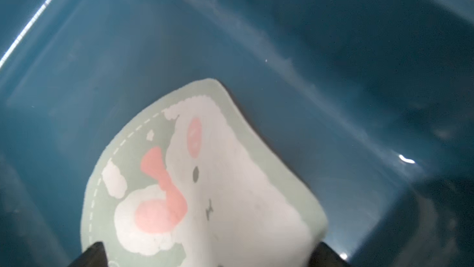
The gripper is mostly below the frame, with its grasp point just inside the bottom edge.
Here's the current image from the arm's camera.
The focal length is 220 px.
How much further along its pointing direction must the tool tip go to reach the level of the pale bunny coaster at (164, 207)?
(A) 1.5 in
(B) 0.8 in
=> (A)
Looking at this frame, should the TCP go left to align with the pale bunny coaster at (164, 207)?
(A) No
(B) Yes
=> (B)
